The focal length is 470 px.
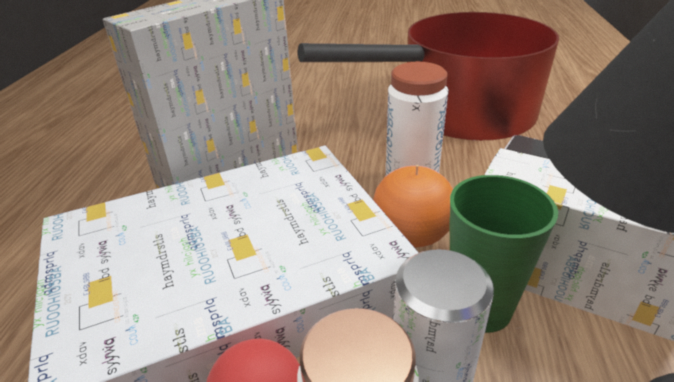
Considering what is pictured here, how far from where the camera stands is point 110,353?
32.1 cm

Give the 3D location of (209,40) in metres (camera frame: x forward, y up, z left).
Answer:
(0.463, 0.147, 0.125)

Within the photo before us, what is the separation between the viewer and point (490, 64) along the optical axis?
576 mm

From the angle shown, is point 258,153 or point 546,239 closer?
point 546,239

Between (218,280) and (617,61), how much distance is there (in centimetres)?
30.0

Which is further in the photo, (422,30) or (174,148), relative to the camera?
(422,30)

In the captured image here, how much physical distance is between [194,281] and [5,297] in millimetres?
209

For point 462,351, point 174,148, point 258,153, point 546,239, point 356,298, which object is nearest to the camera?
point 462,351

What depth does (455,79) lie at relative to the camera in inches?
23.64

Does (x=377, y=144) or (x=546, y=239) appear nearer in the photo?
(x=546, y=239)

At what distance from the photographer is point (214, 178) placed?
488mm

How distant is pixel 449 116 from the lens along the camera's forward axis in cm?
63.4

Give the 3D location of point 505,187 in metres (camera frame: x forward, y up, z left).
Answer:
(0.374, 0.003, -0.133)

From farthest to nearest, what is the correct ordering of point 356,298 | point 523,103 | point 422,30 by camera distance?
point 422,30
point 523,103
point 356,298

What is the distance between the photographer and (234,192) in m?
0.47

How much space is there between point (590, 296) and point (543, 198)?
0.11 metres

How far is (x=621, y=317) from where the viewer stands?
38.9 cm

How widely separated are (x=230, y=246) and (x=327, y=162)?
0.15m

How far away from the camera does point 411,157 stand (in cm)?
50.8

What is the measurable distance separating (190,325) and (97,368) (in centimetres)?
6.3

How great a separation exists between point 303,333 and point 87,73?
0.76 m

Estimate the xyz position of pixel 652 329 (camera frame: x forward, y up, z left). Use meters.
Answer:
(0.381, -0.112, -0.253)

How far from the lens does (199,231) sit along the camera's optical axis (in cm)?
42.0
